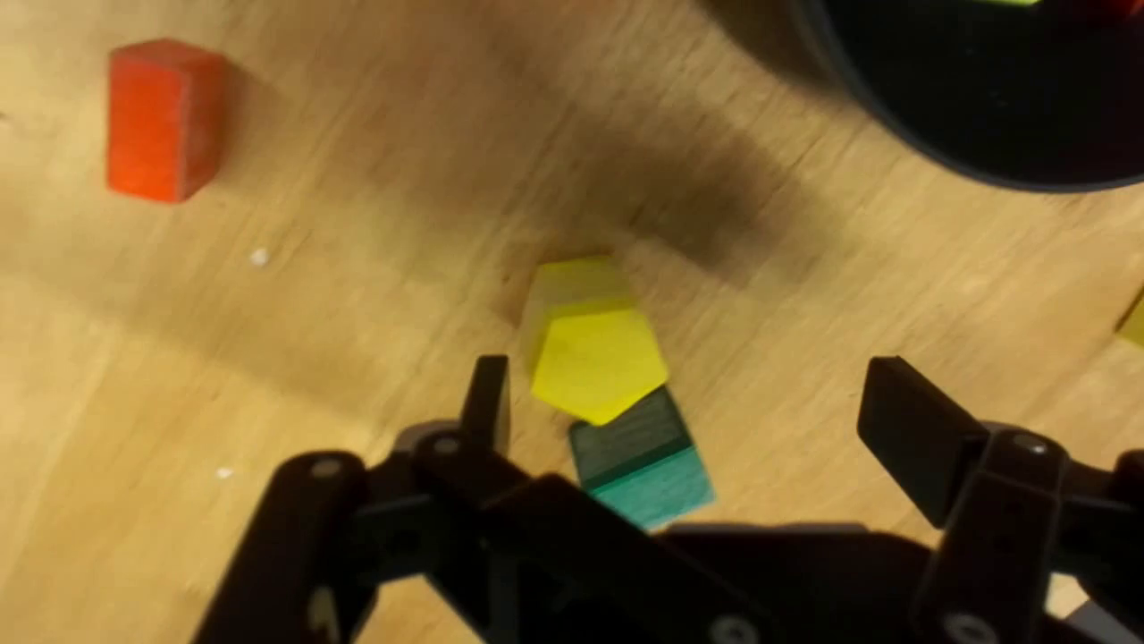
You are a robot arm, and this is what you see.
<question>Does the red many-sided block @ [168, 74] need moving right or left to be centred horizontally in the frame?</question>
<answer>right</answer>
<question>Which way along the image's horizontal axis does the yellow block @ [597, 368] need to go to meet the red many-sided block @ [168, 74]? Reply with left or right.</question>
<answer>left</answer>
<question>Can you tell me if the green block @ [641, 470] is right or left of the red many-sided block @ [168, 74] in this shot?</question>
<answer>right</answer>
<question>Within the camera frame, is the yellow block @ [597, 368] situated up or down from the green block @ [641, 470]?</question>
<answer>up</answer>
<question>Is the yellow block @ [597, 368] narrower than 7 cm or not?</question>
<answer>yep</answer>
